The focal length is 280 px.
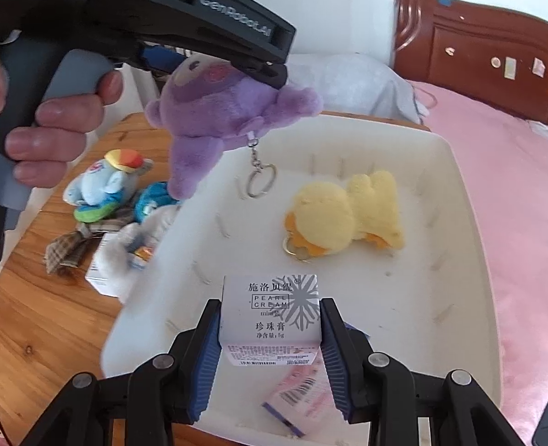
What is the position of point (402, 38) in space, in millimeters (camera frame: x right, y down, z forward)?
(436, -631, 742)

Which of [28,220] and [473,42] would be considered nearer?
[28,220]

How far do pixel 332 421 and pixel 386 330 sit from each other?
0.296 ft

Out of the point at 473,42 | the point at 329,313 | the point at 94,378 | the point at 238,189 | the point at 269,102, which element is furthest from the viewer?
the point at 473,42

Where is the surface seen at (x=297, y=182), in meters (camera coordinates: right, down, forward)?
(0.029, -0.050, 0.351)

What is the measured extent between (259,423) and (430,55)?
1084 millimetres

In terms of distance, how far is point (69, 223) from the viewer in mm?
338

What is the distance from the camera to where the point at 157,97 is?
76.7 cm

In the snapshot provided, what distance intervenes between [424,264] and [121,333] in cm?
27.4

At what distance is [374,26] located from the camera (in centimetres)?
82.9

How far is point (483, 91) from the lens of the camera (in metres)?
0.753

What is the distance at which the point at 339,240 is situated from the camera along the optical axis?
248mm

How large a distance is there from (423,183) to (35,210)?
657 millimetres

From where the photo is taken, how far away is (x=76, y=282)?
0.887 ft

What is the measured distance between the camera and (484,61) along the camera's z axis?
0.677 meters

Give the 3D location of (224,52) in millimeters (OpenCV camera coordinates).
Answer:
(-23, -79, 112)

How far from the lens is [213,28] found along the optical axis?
0.271 ft

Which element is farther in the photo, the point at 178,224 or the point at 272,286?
the point at 178,224

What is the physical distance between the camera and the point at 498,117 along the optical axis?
2.359ft

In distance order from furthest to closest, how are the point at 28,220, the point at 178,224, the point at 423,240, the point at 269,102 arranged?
the point at 28,220, the point at 423,240, the point at 178,224, the point at 269,102

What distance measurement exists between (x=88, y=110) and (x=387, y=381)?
5.86 inches

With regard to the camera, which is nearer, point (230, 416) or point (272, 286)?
point (272, 286)

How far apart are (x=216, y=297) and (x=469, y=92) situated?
3.573 feet
